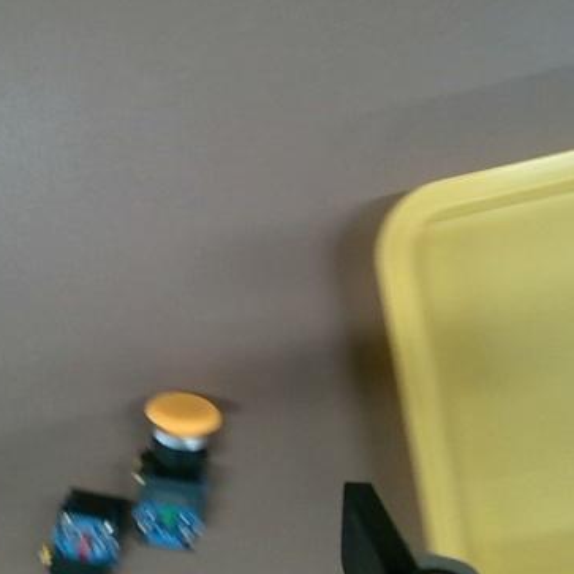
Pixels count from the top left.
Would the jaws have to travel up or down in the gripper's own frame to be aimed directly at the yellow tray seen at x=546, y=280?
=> up
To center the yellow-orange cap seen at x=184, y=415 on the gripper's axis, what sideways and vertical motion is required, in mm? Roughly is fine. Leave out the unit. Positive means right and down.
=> (-2, 33)
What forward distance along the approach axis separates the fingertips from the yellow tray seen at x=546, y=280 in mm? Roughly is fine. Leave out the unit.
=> 170
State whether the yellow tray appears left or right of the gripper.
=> right
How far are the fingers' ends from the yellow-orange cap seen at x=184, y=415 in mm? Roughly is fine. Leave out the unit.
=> 160
